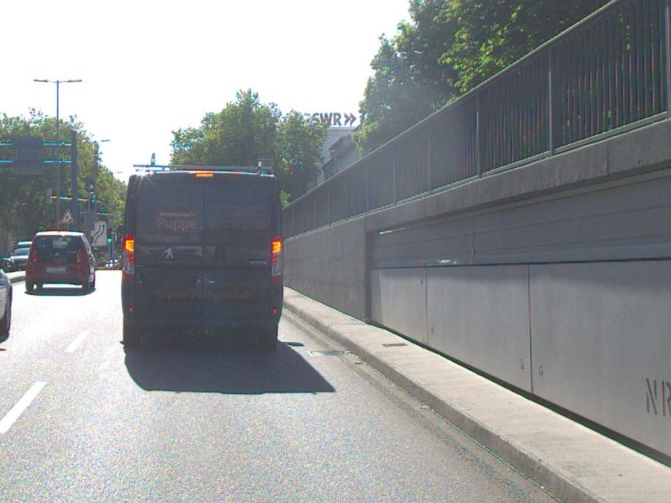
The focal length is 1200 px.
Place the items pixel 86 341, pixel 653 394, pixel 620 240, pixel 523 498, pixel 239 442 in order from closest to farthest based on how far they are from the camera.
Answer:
pixel 523 498
pixel 653 394
pixel 620 240
pixel 239 442
pixel 86 341

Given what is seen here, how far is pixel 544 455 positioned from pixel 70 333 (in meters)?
10.9

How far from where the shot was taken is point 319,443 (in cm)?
874

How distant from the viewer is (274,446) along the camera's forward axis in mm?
8535

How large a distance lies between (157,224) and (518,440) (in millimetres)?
7106

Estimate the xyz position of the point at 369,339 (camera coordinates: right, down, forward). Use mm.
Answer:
(417, 1058, 15251)

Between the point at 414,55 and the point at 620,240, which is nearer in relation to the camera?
the point at 620,240

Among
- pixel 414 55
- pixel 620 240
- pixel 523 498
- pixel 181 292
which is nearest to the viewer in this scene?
pixel 523 498

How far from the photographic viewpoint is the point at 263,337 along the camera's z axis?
15290mm

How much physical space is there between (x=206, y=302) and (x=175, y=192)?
132 centimetres

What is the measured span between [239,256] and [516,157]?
422cm

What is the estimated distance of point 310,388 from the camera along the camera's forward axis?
38.6 ft

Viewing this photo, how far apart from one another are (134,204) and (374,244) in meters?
4.67

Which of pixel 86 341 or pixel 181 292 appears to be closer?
pixel 181 292

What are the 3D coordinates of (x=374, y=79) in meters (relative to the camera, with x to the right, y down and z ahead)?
(1.90, -7.97, 58.60)

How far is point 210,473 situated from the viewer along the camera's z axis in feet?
24.7

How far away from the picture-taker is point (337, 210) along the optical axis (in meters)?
23.7

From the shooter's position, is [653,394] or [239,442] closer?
[653,394]

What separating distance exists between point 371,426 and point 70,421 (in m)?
2.39

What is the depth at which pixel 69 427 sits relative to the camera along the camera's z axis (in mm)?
9052

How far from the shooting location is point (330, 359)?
560 inches

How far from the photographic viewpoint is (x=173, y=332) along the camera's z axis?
15166mm

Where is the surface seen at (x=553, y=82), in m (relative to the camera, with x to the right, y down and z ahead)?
(1.81, -1.34, 10.24)
